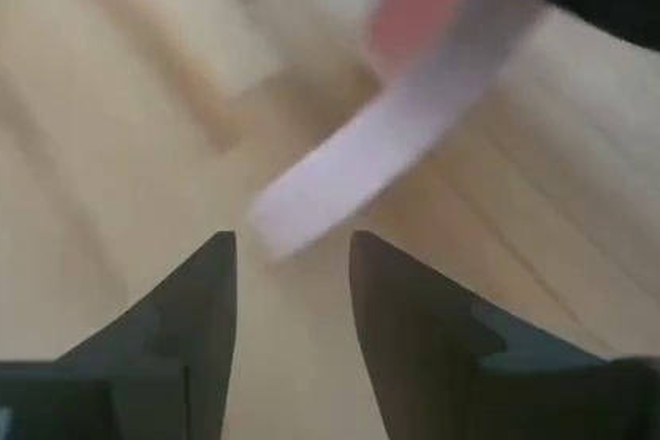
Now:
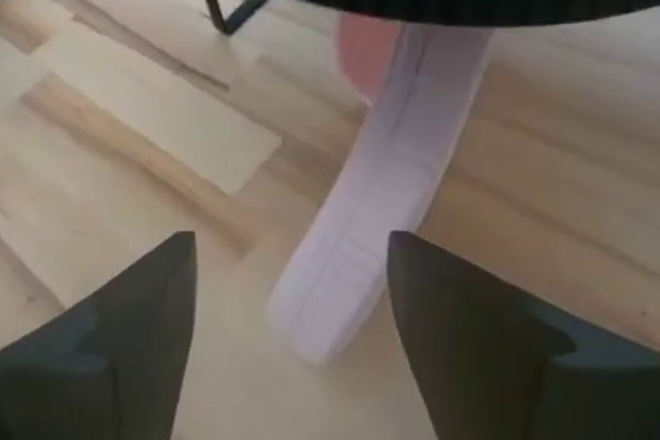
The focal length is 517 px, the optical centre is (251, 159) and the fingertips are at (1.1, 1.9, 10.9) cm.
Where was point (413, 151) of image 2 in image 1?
[407, 126]
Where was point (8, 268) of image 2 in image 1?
out of view
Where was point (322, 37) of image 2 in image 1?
out of view
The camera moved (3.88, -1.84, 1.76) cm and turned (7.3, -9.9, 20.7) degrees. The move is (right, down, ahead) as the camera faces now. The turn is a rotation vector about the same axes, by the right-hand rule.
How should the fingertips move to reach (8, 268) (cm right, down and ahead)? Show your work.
In image 1: out of view, so can't triangulate
Estimated depth ≈ 27.0 cm
Right of the camera = (x − centre x) × depth / focal length = (8 − 251) × 27.0 / 517 = -12.7 cm
Down from the camera = (y − centre y) × depth / focal length = (268 − 159) × 27.0 / 517 = 5.7 cm
From the fingertips = (right, down, depth) − fingertips = (-12.7, 5.7, 27.0) − (1.1, 1.9, 10.9) = (-13.8, 3.8, 16.1) cm
Is that point where the fingertips would close? no
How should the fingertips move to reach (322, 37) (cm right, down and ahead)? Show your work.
In image 1: out of view, so can't triangulate
Estimated depth ≈ 30.0 cm
Right of the camera = (x − centre x) × depth / focal length = (322 − 251) × 30.0 / 517 = 4.1 cm
Down from the camera = (y − centre y) × depth / focal length = (37 − 159) × 30.0 / 517 = -7.1 cm
From the fingertips = (right, down, depth) − fingertips = (4.1, -7.1, 30.0) − (1.1, 1.9, 10.9) = (3.0, -9.0, 19.1) cm
Is that point where the fingertips would close? no
